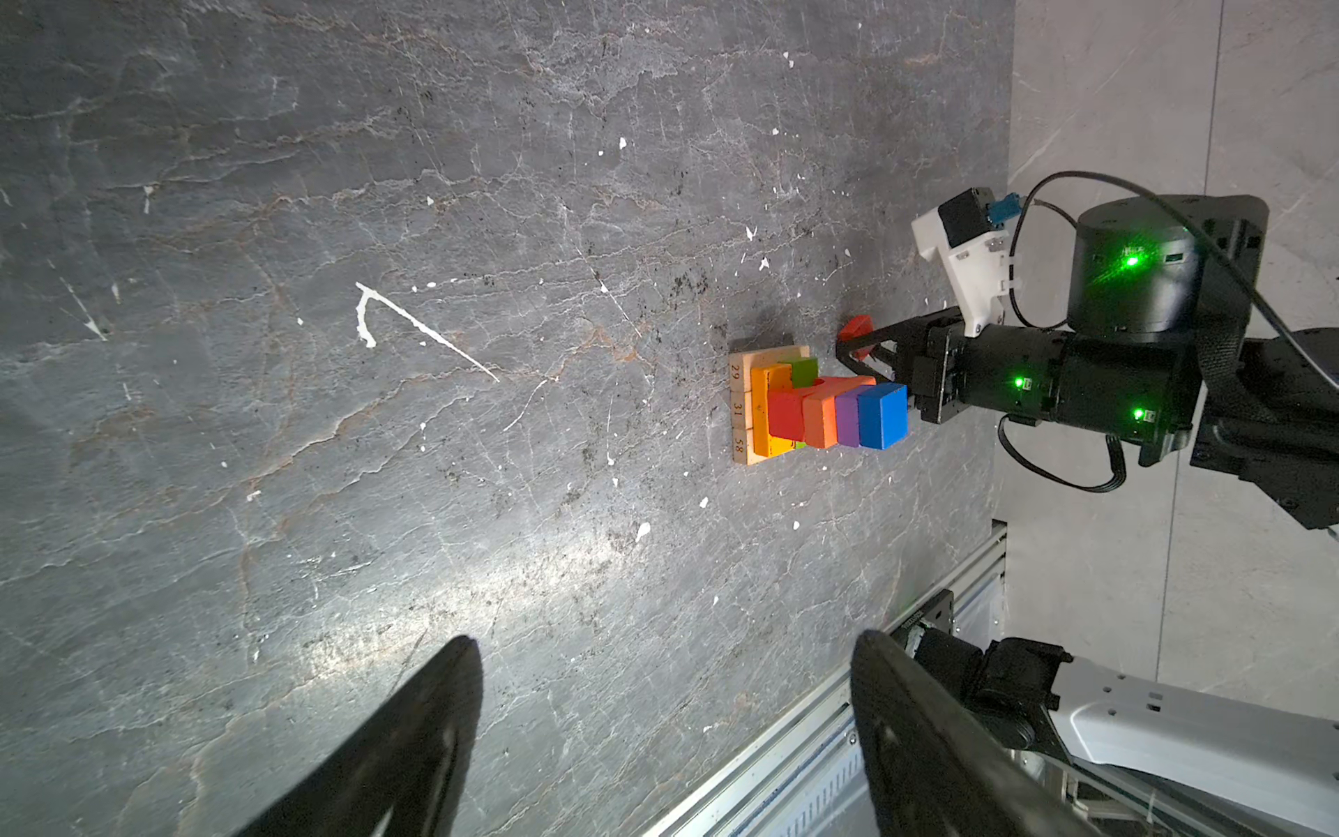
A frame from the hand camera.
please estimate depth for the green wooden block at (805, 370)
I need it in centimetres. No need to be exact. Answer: 34 cm
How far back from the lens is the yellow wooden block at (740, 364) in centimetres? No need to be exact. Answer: 32 cm
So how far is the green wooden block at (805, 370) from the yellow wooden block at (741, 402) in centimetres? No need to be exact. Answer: 5 cm
